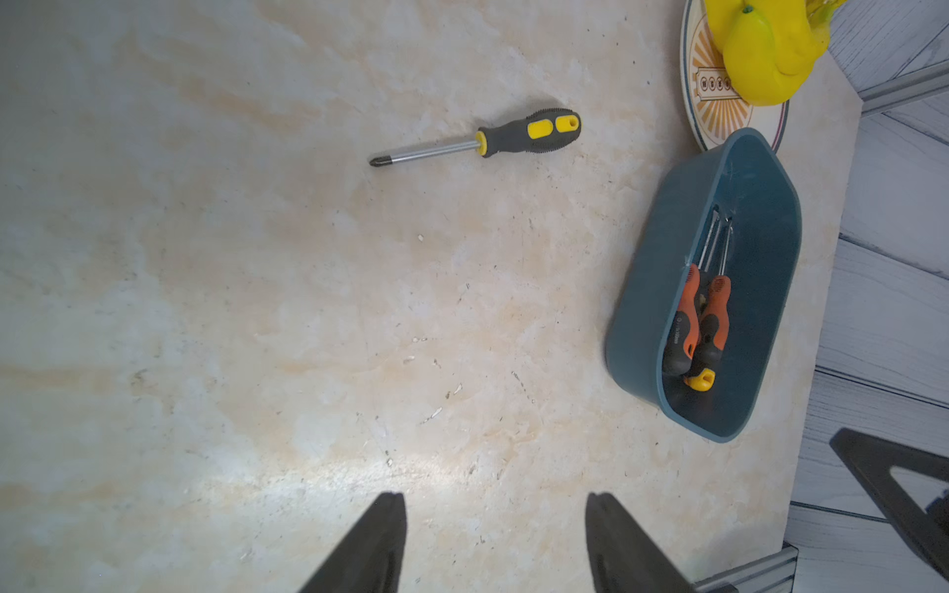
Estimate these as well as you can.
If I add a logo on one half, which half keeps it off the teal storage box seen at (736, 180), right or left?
left
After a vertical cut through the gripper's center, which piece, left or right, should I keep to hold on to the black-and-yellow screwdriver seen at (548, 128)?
right
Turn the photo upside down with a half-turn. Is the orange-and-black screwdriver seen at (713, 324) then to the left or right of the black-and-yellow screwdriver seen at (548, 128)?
left
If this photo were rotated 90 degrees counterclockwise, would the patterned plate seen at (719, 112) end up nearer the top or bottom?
top
